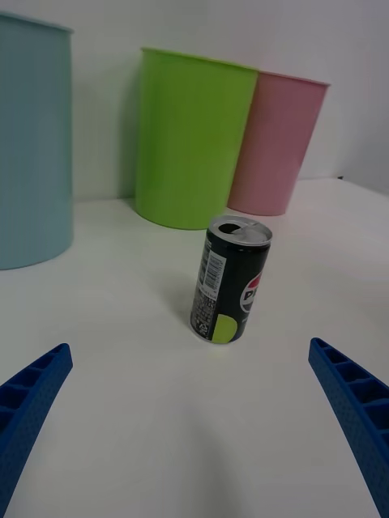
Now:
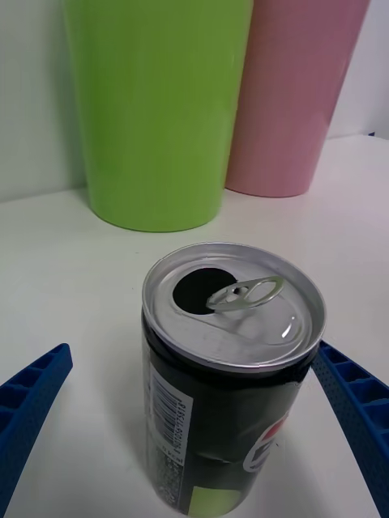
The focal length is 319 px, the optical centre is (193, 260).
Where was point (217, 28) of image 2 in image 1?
[232, 112]
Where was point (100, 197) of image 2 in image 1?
[147, 203]
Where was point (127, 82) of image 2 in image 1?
[178, 136]
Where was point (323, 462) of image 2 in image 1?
[276, 332]
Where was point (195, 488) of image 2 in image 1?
[219, 315]
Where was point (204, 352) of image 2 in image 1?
[231, 240]
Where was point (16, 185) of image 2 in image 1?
[87, 192]
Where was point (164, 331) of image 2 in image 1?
[217, 235]
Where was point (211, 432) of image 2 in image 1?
[230, 277]
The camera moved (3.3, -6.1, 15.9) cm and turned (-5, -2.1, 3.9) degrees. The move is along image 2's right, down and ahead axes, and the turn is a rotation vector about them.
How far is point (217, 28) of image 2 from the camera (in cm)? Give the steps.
Same point in image 1: (232, 112)
Lens distortion: small
Corrected for the turn = (232, 112) rotated by (5, 2.1, -3.9) degrees = (234, 73)
Shift in y = 73 - 28 = 45 px
Pixels from centre = 73 - 260 = -187 px
Depth = (focal length · move down - pixels from centre · move ahead) / shift = (319 · (-6.1) - (-187) · 15.9) / 45 = (-1945.9 - (-2973.3)) / 45 = 1027.4 / 45 = 22.8 cm
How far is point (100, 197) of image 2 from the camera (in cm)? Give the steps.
Same point in image 1: (147, 203)
Lens distortion: small
Corrected for the turn = (147, 203) rotated by (5, 2.1, -3.9) degrees = (153, 177)
Shift in x = 153 - 100 = 53 px
Pixels from centre = 153 - 193 = -40 px
Depth = (focal length · move right - pixels from centre · move ahead) / shift = (319 · 3.3 - (-40) · 15.9) / 53 = (1052.7 - (-636)) / 53 = 1688.7 / 53 = 31.9 cm
